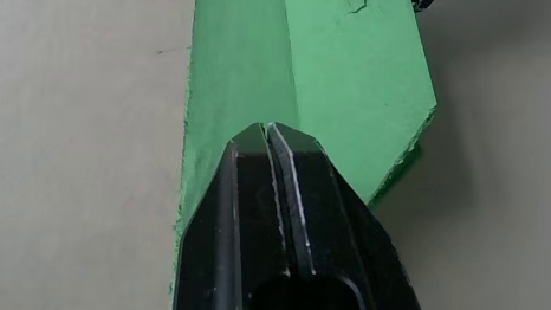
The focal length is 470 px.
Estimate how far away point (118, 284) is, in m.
0.114
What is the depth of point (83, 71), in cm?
14.6
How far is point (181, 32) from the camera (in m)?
0.151
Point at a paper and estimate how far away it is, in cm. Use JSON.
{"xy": [303, 46], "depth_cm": 14.7}
